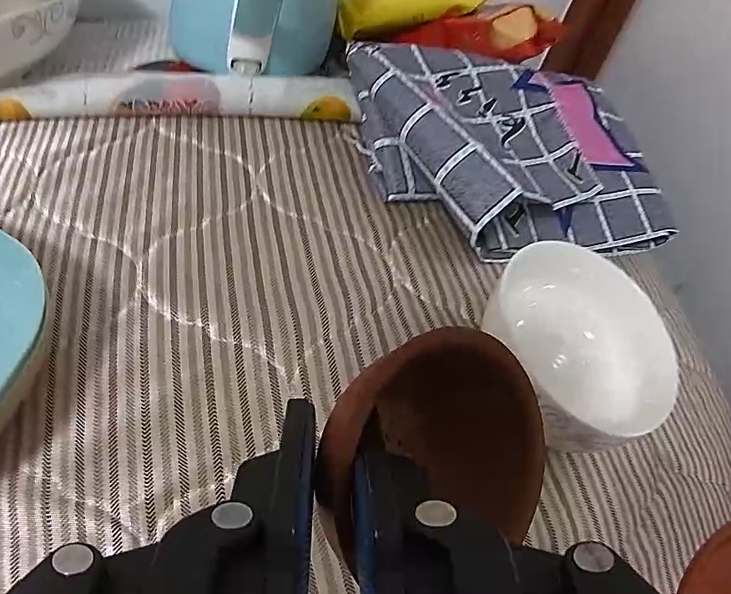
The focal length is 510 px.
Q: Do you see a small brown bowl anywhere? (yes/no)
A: Yes.
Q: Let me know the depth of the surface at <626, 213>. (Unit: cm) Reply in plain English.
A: Roughly 39.4 centimetres from the viewpoint.
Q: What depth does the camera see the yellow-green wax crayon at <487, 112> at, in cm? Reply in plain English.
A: I don't see the yellow-green wax crayon anywhere in the frame.
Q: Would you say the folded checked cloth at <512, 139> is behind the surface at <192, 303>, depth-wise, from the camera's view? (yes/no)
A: Yes.
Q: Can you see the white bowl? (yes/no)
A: Yes.
